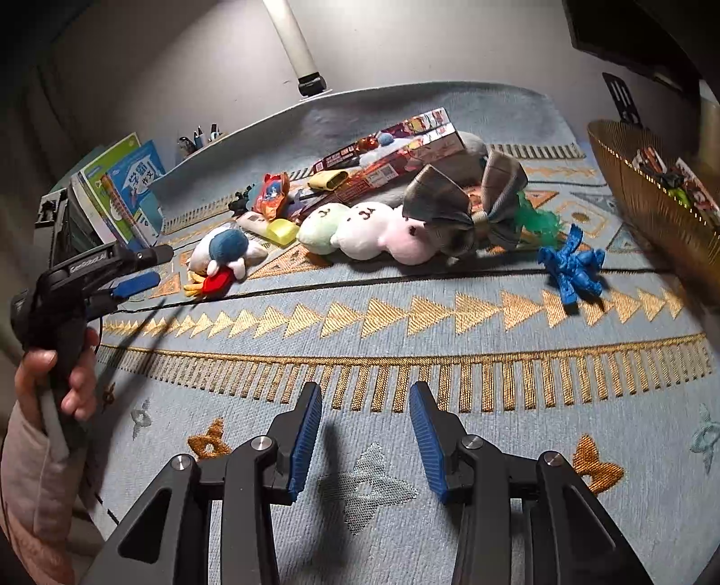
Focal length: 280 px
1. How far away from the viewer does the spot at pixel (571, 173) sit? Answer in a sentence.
It's roughly 21 cm from the lens.
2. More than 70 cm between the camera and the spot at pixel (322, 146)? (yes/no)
no
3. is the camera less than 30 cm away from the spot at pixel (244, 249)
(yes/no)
yes
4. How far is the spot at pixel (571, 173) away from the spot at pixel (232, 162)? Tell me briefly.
Approximately 45 cm.
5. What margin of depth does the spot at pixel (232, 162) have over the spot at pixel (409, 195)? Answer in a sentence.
The gap is 19 cm.
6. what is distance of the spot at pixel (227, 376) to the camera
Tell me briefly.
17 cm or so.
